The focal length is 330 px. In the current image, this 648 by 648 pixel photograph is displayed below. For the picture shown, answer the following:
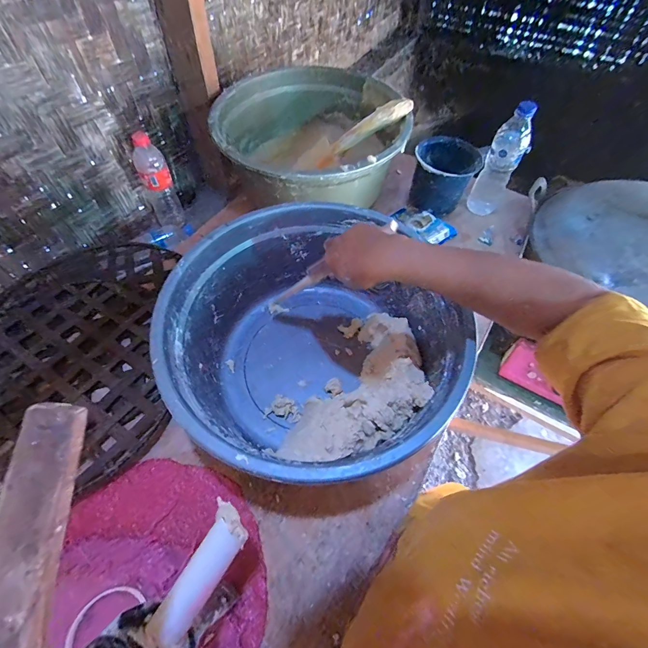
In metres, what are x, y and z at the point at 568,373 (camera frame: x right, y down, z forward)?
(0.244, 0.049, 0.333)

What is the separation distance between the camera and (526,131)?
64.0 centimetres

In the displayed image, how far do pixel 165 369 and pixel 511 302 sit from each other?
399 millimetres

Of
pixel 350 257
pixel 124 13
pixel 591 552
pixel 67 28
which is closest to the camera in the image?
pixel 591 552

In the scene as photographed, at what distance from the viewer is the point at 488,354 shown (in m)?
0.905

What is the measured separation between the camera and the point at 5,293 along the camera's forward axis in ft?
2.188

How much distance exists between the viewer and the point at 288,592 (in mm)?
428

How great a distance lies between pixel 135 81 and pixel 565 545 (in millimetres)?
985

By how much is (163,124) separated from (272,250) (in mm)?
495

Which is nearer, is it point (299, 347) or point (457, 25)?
point (299, 347)

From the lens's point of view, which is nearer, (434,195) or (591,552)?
(591,552)

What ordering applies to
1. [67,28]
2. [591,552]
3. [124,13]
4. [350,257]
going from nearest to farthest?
1. [591,552]
2. [350,257]
3. [67,28]
4. [124,13]

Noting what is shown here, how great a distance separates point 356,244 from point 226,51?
78.8cm

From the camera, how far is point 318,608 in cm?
41.9

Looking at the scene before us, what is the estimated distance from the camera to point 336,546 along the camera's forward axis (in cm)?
45.5

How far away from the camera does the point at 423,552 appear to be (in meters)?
0.300

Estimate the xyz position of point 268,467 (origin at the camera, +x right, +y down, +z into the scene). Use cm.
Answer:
(-5.7, 14.7, 34.3)

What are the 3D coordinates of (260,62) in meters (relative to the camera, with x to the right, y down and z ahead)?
(-0.180, -0.748, 0.957)

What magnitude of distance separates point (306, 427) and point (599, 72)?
1.964 metres

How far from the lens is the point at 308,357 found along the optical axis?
0.609 m

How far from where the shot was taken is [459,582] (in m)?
0.255

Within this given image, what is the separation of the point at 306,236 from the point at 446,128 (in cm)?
178.7

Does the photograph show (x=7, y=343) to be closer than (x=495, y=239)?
Yes
